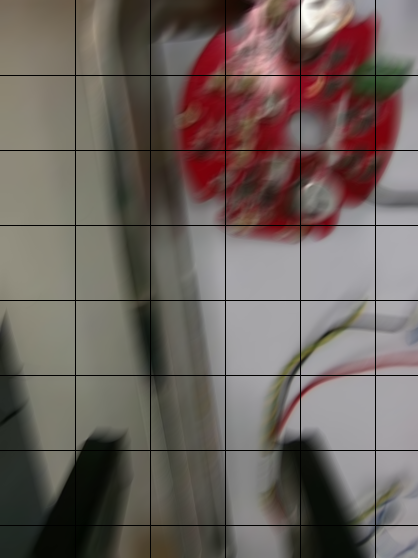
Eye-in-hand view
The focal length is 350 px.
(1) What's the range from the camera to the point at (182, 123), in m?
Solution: 0.145 m
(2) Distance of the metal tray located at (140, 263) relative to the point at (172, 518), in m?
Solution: 0.136 m
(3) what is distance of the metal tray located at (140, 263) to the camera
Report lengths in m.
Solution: 0.146 m
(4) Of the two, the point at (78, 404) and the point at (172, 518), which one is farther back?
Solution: the point at (78, 404)
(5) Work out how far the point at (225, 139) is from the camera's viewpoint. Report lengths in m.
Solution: 0.145 m
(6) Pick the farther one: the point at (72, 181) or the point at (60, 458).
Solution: the point at (60, 458)
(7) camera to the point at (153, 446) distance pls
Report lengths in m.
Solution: 0.208 m
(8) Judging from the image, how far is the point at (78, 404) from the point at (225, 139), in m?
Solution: 0.174 m
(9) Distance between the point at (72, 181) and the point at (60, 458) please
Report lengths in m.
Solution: 0.176 m
